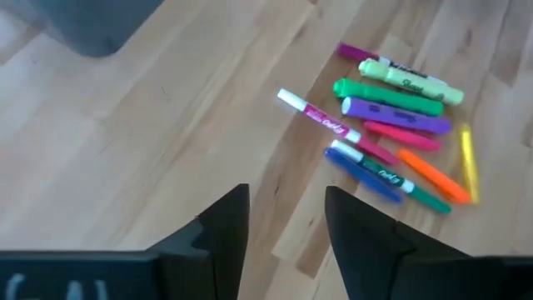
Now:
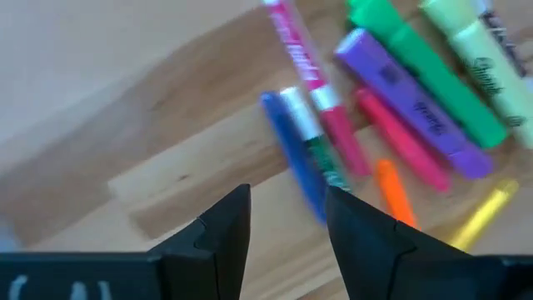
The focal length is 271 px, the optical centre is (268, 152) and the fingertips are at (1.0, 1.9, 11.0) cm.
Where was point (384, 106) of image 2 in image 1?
[380, 123]
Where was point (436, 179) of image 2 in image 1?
[430, 144]
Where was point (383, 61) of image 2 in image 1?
[367, 104]
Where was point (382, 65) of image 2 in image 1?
[368, 106]
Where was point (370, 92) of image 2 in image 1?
[370, 121]
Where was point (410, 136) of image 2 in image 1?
[401, 130]
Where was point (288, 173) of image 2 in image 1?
[361, 185]
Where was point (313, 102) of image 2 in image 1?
[350, 141]
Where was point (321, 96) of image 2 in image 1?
[350, 136]
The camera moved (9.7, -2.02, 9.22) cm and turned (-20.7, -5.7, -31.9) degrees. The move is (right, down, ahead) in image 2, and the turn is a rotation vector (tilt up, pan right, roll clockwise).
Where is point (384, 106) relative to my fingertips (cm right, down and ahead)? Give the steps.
Same point in image 1: (380, 123)
Lens distortion: small
Corrected for the turn = (380, 123) rotated by (20.7, 5.7, 31.9) degrees = (447, 100)
Disparity in x = 447 - 384 = 63 px
Pixels from centre = 447 - 268 = 179 px
Depth = (focal length × move right - pixels from centre × move ahead) / disparity = (271 × 9.7 - 179 × 9.22) / 63 = (2628.7 - 1650.38) / 63 = 978.32 / 63 = 15.5 cm
Right of the camera = (x - centre x) × depth / focal length = (384 - 268) × 15.5 / 271 = 6.6 cm
Down from the camera = (y - centre y) × depth / focal length = (106 - 152) × 15.5 / 271 = -2.6 cm
Offset = (right, down, depth) - fingertips = (6.6, -2.6, 15.5) - (1.0, 1.9, 11.0) = (5.6, -4.5, 4.5) cm
Between the fingers? no
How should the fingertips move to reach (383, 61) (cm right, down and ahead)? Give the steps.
Same point in image 1: (367, 104)
Lens distortion: small
Corrected for the turn = (367, 104) rotated by (20.7, 5.7, 31.9) degrees = (451, 73)
Disparity in x = 451 - 383 = 68 px
Pixels from centre = 451 - 268 = 183 px
Depth = (focal length × move right - pixels from centre × move ahead) / disparity = (271 × 9.7 - 183 × 9.22) / 68 = (2628.7 - 1687.26) / 68 = 941.44 / 68 = 13.8 cm
Right of the camera = (x - centre x) × depth / focal length = (383 - 268) × 13.8 / 271 = 5.9 cm
Down from the camera = (y - centre y) × depth / focal length = (61 - 152) × 13.8 / 271 = -4.6 cm
Offset = (right, down, depth) - fingertips = (5.9, -4.6, 13.8) - (1.0, 1.9, 11.0) = (4.9, -6.5, 2.8) cm
Between the fingers? no
